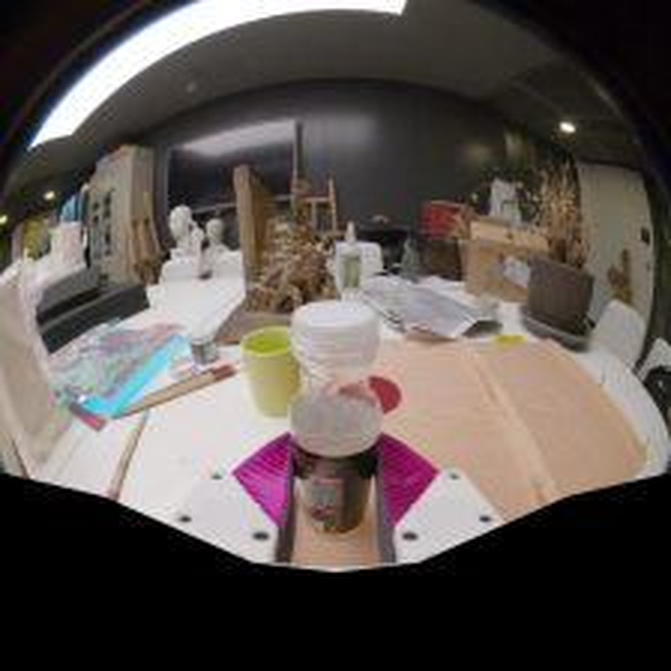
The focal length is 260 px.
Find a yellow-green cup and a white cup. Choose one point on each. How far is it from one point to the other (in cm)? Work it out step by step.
Yellow-green cup: at (274, 369), depth ~ 29.9 cm
White cup: at (202, 342), depth ~ 43.2 cm
Gap in the image plane ~ 17.3 cm
Depth gap = 43.2 - 29.9 = 13.3 cm
Straight-line distance = sqrt(gap in the image plane**2 + depth gap**2) = sqrt(17.3**2 + 13.3**2) = 21.8 cm
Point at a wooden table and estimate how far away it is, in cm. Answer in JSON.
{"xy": [495, 405], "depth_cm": 32.4}
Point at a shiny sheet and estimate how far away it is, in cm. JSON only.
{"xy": [127, 372], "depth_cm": 34.1}
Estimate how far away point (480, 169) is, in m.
2.023
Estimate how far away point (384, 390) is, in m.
0.373
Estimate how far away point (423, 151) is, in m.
2.006
